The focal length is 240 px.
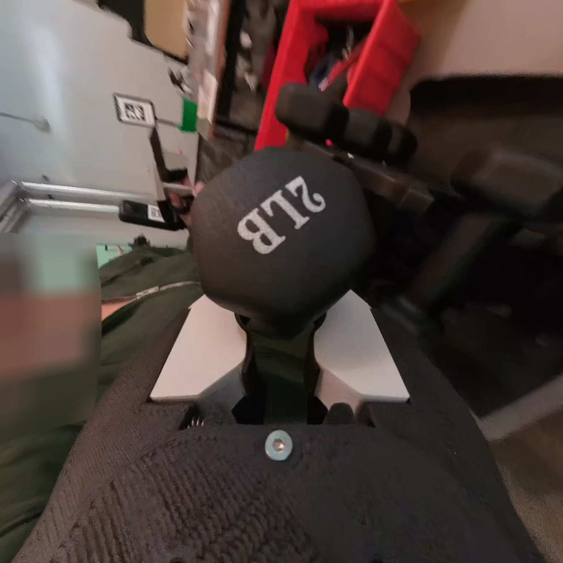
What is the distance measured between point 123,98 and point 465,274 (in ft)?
9.643

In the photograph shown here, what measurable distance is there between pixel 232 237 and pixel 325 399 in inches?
2.21

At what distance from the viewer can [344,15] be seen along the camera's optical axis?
401mm

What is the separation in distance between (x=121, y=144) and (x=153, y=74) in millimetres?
1109

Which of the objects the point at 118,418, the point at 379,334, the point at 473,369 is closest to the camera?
the point at 118,418

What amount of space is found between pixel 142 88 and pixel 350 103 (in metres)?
4.497

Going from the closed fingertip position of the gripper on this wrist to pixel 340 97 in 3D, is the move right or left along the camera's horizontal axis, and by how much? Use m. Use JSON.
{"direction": "right", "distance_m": 0.099}

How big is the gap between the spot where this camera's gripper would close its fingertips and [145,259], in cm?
45.8

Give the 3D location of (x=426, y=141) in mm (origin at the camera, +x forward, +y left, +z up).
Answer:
(351, -216, 209)

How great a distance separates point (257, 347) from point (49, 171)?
5015 mm

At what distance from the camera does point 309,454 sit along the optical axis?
0.049 m

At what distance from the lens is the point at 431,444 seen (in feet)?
0.176

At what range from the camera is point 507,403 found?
295mm

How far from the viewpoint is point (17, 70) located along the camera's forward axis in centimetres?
286.5

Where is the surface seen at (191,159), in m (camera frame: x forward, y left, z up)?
(4.278, 1.622, 2.217)

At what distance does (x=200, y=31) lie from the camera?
151.1 centimetres

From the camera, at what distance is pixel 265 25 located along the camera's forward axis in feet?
7.098

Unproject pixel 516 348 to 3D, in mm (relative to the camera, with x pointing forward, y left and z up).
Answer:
(284, -282, -81)

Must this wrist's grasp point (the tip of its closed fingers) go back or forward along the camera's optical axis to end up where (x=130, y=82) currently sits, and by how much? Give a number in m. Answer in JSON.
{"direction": "forward", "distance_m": 3.184}

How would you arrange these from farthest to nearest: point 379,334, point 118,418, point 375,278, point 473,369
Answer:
point 473,369 > point 375,278 > point 379,334 > point 118,418

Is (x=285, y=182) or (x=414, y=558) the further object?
(x=285, y=182)

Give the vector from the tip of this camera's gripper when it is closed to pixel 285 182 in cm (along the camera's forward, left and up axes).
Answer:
(-8.8, -0.2, 1.4)

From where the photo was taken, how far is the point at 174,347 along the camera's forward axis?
0.077 metres

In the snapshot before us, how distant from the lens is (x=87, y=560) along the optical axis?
0.037 meters

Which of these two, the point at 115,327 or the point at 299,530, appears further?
the point at 115,327

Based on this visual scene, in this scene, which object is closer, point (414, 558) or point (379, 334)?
point (414, 558)

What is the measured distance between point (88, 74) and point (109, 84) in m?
0.227
